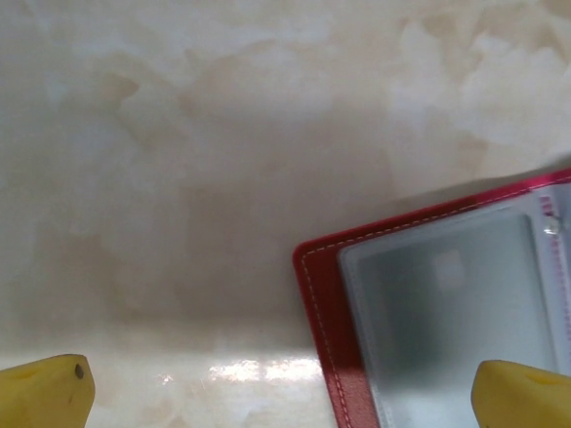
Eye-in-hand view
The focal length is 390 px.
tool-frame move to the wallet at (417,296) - right 4.3 cm / up 0.1 cm / forward 3.3 cm
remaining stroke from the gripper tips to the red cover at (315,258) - 3.6 cm
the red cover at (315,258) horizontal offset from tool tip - right 1.0 cm
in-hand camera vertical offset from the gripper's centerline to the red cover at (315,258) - up 1.3 cm
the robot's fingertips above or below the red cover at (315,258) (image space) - below
